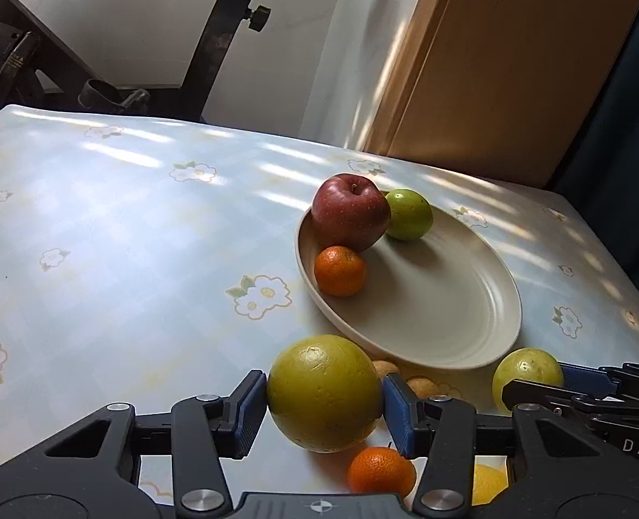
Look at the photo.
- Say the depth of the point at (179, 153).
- 40 cm.
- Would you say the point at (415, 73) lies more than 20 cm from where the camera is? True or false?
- True.
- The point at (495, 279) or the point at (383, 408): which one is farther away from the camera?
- The point at (495, 279).
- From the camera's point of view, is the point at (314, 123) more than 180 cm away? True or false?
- False.
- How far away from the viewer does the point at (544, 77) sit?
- 48 cm.
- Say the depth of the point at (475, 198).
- 50 cm.
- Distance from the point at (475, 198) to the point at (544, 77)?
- 22 cm.
